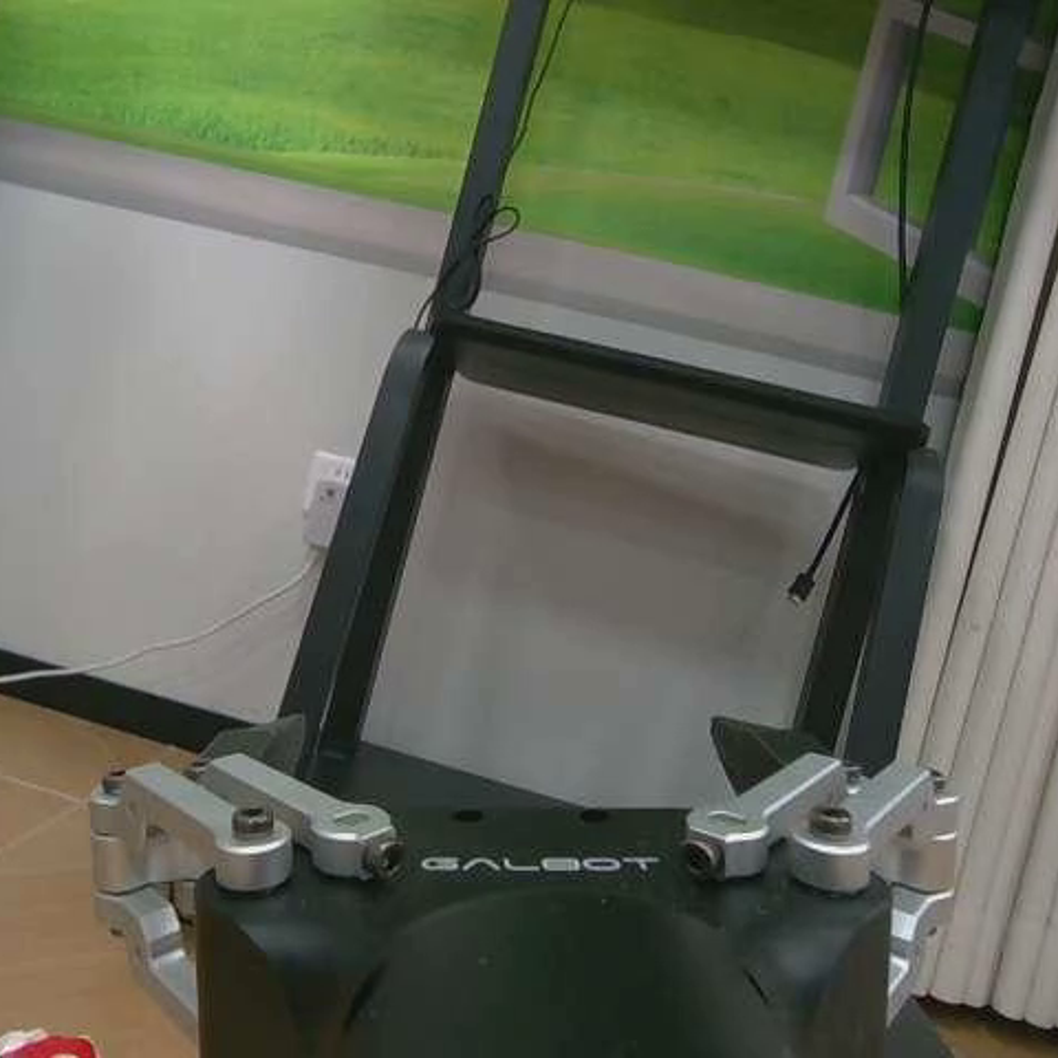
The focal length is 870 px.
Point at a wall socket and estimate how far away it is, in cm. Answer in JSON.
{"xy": [329, 474], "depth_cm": 113.6}
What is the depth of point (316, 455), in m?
1.147
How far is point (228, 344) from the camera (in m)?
1.158
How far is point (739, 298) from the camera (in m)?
1.089
